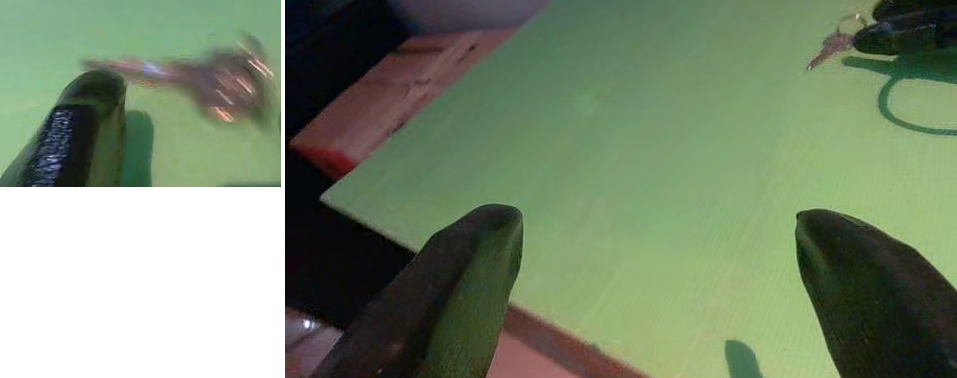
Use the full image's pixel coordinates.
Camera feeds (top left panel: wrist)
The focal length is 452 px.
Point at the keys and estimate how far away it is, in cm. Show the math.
Location: (196, 76)
Edges: (84, 68), (270, 81)
Span in the image = √((270 − 84)² + (81 − 68)²) = 186 px
True span ≈ 5.6 cm
Distance = focal length × true span / span in the image = 452 × 5.6 / 186 = 13.6 cm
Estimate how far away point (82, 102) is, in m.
0.081
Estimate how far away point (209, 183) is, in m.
0.112
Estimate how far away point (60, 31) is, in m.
0.148
